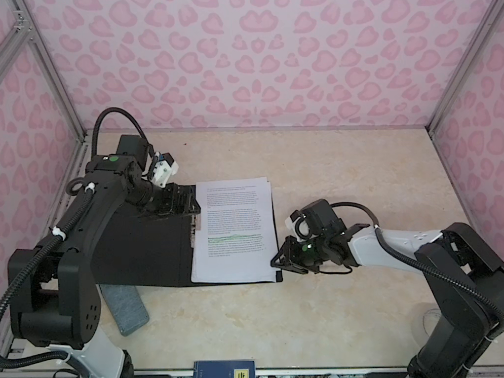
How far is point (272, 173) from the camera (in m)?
1.114
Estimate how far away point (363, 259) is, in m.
0.675
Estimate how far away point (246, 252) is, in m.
0.947
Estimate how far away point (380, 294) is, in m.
0.886
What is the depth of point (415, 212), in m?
1.041
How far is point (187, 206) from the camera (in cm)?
77.5
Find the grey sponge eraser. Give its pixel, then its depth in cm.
(130, 315), 82.6 cm
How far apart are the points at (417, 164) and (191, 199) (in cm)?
74.0
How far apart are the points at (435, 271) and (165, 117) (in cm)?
94.1
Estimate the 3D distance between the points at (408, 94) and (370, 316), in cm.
68.9
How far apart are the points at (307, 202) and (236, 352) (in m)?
0.435
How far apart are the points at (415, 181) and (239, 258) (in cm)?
58.1
